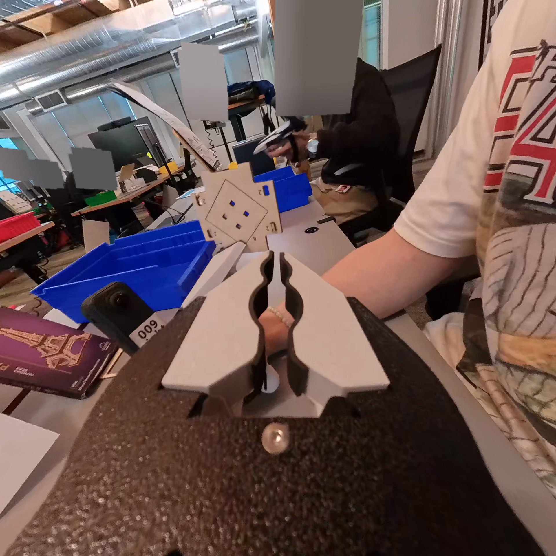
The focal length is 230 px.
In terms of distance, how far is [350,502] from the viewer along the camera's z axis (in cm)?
4.2

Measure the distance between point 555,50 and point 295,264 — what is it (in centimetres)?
23.7

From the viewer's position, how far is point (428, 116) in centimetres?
313.8

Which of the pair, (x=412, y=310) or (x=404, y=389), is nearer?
(x=404, y=389)

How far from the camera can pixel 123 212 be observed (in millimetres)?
3246

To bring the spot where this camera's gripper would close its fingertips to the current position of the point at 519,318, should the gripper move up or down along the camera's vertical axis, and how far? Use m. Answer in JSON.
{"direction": "down", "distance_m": 0.048}

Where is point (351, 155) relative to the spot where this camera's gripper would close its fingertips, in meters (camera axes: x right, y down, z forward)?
(0.284, -0.459, 0.746)

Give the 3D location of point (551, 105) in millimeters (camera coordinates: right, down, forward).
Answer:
(193, -122, 164)

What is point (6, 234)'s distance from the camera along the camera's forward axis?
156.5 centimetres

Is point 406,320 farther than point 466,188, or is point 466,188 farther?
point 406,320

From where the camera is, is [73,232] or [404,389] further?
[73,232]

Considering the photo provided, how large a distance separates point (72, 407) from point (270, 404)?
0.286 meters

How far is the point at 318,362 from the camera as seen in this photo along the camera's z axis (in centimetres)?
7.0

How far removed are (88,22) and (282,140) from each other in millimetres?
5619

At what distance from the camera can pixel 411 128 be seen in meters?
0.959

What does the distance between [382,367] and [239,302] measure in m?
0.055

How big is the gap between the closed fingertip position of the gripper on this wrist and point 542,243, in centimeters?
20.1

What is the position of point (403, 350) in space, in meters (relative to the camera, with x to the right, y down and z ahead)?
(0.040, 0.023, 0.075)

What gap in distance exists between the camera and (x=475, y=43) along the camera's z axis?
7.945 feet

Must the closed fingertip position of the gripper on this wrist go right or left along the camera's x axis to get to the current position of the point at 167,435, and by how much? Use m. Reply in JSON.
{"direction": "left", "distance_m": 0.024}

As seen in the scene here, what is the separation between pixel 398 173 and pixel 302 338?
119.7 centimetres

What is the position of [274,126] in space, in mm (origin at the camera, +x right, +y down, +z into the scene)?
(-43, -1954, 3018)

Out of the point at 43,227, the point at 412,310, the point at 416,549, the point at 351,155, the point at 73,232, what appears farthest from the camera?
the point at 73,232

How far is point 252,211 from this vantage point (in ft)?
0.494

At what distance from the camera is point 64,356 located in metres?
0.337

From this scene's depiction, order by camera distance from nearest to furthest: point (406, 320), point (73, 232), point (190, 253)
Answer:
point (406, 320)
point (190, 253)
point (73, 232)

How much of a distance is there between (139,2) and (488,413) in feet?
21.659
